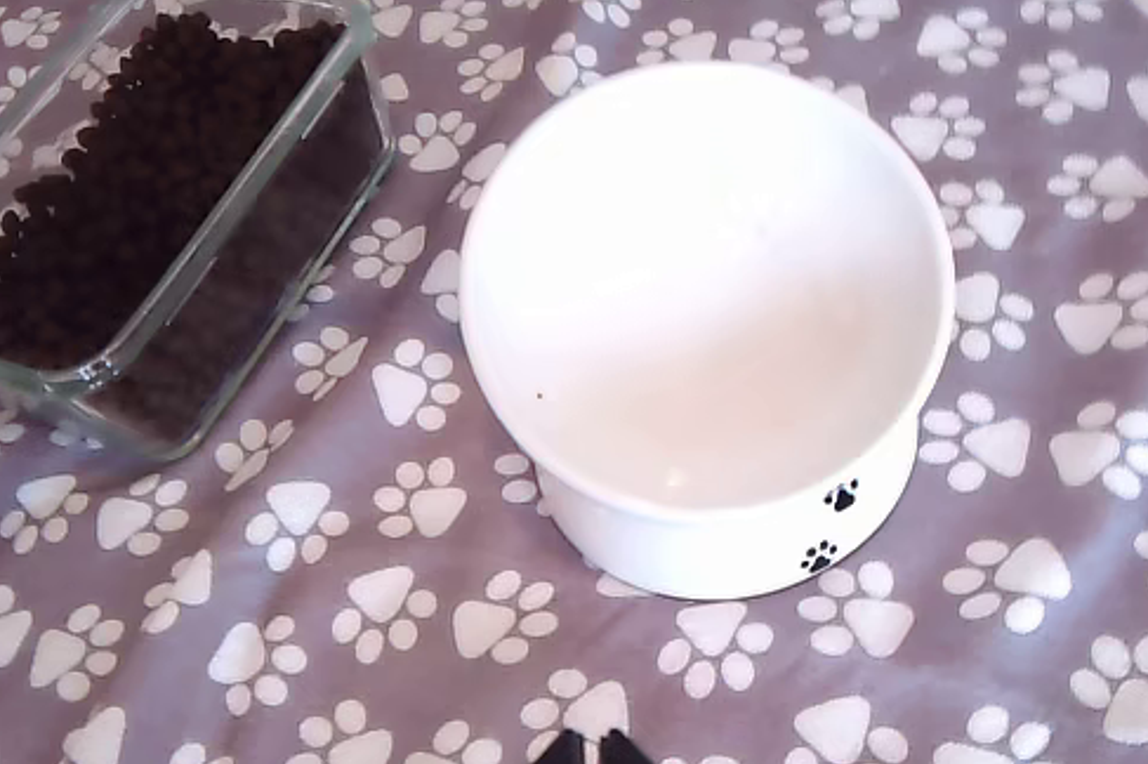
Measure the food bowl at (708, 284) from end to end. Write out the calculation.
Actual size ≈ 15.0 cm
Endpoints: (594, 88), (850, 550)
Apparent size = √((850 - 594)² + (550 - 88)²) = 528 px
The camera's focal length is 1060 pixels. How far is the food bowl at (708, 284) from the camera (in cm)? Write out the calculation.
Distance = focal length × actual size / apparent size = 1060 × 15.0 / 528 = 30.1 cm
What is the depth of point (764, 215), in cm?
31.8
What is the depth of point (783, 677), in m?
0.303
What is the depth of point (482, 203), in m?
0.291
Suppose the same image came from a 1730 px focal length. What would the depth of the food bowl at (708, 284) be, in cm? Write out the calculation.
Distance = focal length × actual size / apparent size = 1730 × 15.0 / 528 = 49.1 cm
